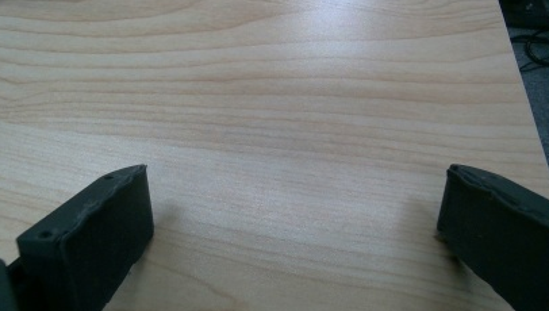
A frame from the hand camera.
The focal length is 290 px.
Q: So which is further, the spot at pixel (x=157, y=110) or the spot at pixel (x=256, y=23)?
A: spot at pixel (x=256, y=23)
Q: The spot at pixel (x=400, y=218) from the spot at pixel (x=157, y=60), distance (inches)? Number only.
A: 4.7
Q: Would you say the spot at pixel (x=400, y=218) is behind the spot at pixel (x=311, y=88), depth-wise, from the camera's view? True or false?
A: False
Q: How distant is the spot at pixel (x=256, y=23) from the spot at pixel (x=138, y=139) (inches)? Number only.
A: 3.1
